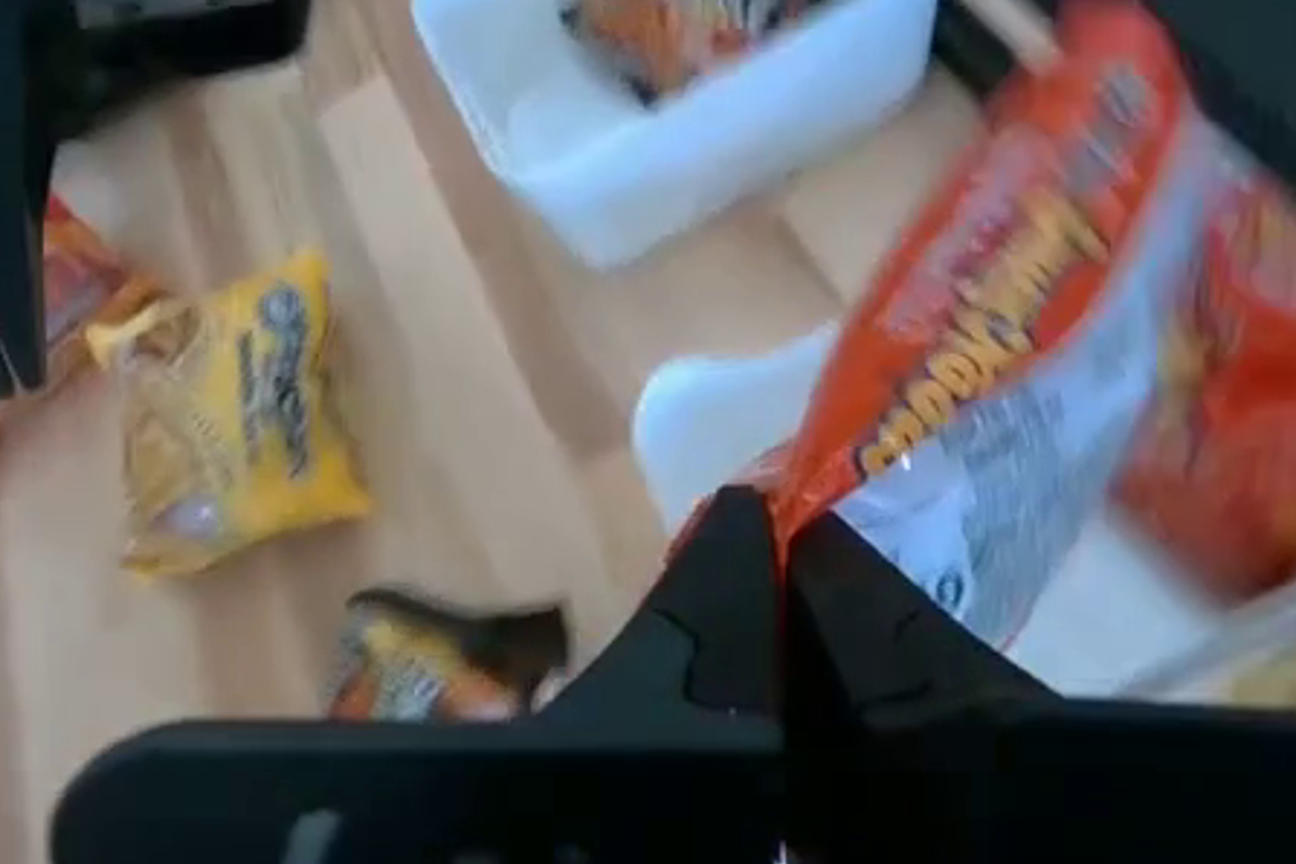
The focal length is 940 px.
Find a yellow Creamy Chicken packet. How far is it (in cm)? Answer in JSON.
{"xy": [218, 360], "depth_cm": 41.0}
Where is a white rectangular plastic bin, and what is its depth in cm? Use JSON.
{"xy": [624, 166], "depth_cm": 36.6}
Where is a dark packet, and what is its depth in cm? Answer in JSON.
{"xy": [436, 665], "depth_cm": 31.9}
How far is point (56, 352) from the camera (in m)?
0.484
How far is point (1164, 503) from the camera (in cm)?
27.7
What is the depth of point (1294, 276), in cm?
23.7
